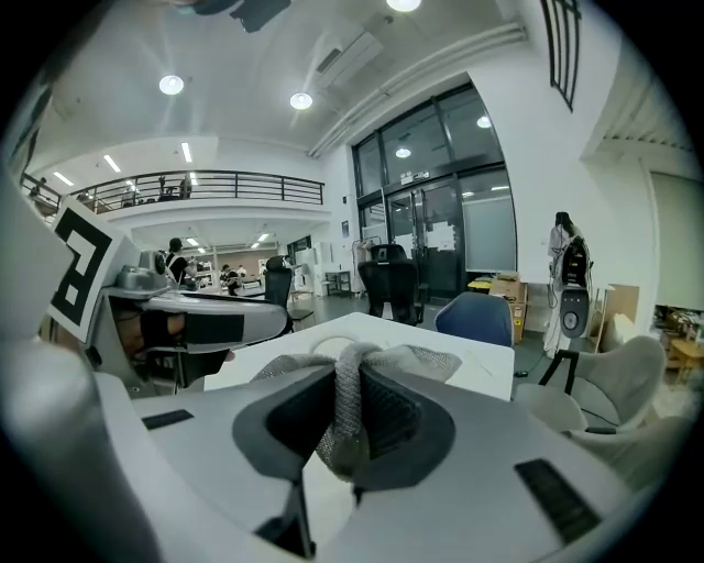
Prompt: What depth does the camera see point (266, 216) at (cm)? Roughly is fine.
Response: 370 cm.

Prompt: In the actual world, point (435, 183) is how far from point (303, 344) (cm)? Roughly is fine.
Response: 353 cm.

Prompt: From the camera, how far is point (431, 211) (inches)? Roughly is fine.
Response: 113 in.

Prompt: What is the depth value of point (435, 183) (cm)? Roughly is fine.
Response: 267 cm.

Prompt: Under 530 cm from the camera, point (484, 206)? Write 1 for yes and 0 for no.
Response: 1

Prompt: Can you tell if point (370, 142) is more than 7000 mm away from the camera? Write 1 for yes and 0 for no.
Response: 0

